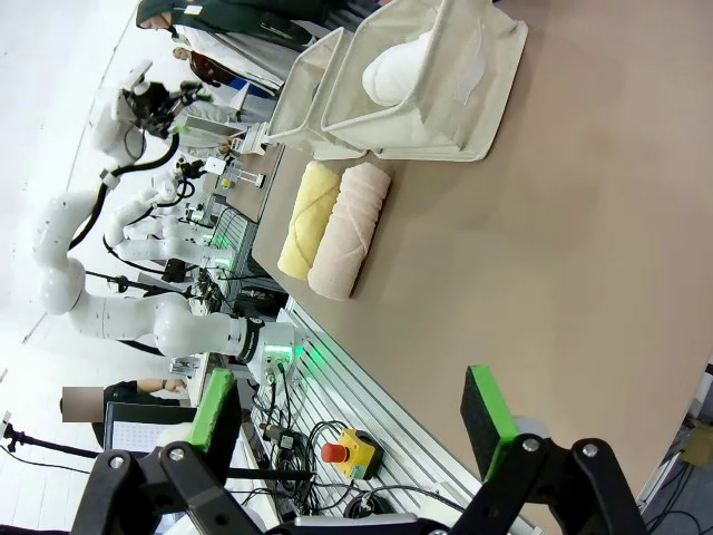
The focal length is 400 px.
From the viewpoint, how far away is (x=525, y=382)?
0.354m

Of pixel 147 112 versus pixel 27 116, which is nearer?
pixel 147 112

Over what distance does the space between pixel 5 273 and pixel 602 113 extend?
6.170m

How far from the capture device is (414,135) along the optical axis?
46.5 centimetres

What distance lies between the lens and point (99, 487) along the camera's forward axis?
3.04 inches

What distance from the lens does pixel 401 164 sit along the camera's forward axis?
2.040 feet

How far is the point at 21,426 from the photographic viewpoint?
9.028ft

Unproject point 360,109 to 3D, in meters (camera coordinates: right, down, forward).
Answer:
(0.005, -0.283, 0.652)

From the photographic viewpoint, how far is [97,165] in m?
4.473

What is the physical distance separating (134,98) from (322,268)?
54.5 cm

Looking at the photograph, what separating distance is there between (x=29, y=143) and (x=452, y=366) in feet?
19.427

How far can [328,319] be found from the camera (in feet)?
2.312

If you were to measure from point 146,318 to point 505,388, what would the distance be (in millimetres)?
878

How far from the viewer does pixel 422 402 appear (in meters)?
0.462

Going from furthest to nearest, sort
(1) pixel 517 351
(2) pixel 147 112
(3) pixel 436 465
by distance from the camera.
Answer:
(2) pixel 147 112
(3) pixel 436 465
(1) pixel 517 351

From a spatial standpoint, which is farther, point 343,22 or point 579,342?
point 343,22

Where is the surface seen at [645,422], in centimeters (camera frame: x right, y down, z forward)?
(22.3, 11.4, 24.4)

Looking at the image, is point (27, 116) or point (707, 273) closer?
point (707, 273)

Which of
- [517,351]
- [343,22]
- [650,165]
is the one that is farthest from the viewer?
[343,22]

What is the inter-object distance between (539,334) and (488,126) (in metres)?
0.256

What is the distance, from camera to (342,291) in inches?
24.80

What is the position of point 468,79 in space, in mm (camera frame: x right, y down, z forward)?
(126, -223, 413)

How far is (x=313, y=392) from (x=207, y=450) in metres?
0.926
